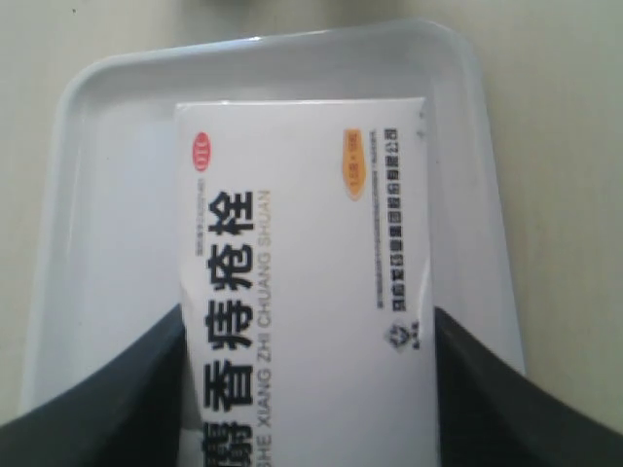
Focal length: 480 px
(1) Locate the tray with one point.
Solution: (467,116)
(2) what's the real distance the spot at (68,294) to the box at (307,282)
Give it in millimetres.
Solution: 152
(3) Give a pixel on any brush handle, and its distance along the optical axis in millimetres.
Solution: No brush handle in view
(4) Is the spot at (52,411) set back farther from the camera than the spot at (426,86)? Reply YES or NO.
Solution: NO
